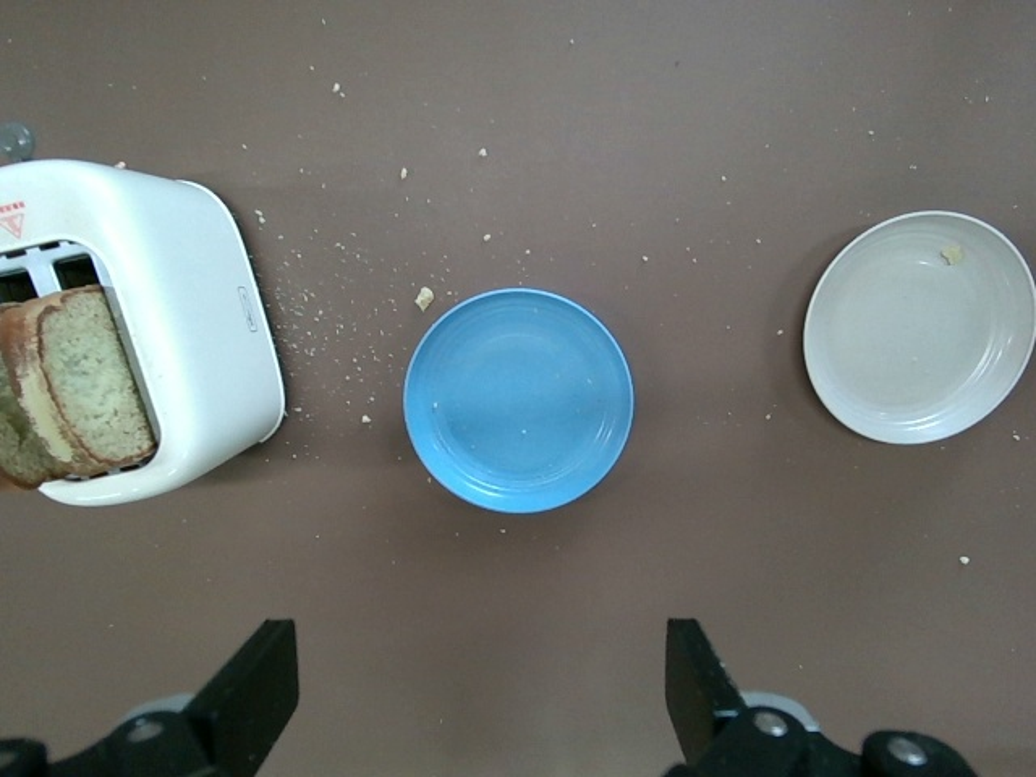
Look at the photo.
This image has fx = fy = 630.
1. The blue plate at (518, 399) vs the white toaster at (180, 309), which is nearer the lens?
The white toaster
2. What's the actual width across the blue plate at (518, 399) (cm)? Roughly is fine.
20cm
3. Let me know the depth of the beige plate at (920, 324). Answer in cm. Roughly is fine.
53cm
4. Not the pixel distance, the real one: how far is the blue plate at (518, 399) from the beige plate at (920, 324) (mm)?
352mm
